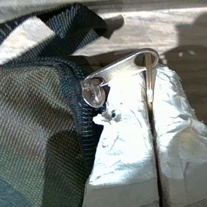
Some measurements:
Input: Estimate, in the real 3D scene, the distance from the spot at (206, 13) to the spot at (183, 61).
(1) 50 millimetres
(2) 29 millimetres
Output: 1
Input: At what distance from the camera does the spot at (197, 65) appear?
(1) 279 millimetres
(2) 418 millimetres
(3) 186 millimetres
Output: 1
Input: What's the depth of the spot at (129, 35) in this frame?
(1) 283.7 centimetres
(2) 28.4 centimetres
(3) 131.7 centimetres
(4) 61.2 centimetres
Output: 2
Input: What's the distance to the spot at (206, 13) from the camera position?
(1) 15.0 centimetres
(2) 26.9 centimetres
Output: 2
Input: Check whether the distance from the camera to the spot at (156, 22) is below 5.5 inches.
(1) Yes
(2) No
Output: 2
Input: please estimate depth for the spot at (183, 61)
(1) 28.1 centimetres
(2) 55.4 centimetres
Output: 1
